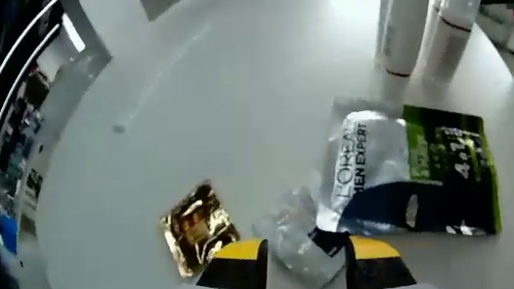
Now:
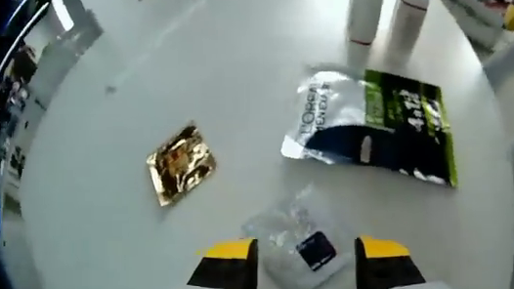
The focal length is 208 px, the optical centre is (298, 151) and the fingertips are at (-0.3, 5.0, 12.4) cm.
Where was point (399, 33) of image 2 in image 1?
[437, 57]
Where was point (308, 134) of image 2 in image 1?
[345, 198]
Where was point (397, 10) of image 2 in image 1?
[435, 30]
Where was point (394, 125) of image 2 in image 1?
[441, 176]
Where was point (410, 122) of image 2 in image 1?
[457, 169]
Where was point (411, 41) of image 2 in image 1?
[452, 67]
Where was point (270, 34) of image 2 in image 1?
[287, 62]
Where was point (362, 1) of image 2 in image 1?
[399, 23]
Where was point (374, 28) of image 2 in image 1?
[415, 57]
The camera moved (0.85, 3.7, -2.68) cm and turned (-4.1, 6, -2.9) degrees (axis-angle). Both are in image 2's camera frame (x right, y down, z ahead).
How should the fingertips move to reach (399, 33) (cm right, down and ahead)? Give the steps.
Same point in image 1: (437, 57)
Lens distortion: too large to triangulate
Estimated depth ≈ 17.4 cm
Right of the camera ≈ 10.6 cm
Down from the camera ≈ -12.4 cm
Offset = (right, down, depth) − fingertips = (10.6, -12.4, 17.4) − (-0.3, 5.0, 12.4) = (10.9, -17.4, 5.0) cm
Would closing now pinch that exact spot? no
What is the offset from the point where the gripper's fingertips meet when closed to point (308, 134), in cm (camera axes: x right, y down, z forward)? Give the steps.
Same point in image 1: (345, 198)
Lens distortion: small
Corrected for the turn = (345, 198) rotated by (4.1, -6, 2.9) degrees = (320, 184)
Disparity in y = 184 − 134 = 50 px
Pixels from centre = 184 − 151 = 33 px
Depth = (focal length × move down − pixels from centre × move ahead) / disparity = (208 × 3.7 − 33 × (-2.68)) / 50 = (769.6 − (-88.44)) / 50 = 858.04 / 50 = 17.2 cm
Right of the camera = (x − centre x) × depth / focal length = (308 − 298) × 17.2 / 208 = 0.8 cm
Down from the camera = (y − centre y) × depth / focal length = (134 − 151) × 17.2 / 208 = -1.4 cm
Offset = (right, down, depth) − fingertips = (0.8, -1.4, 17.2) − (-0.3, 5.0, 12.4) = (1.1, -6.4, 4.8) cm
Would closing now pinch that exact spot? no
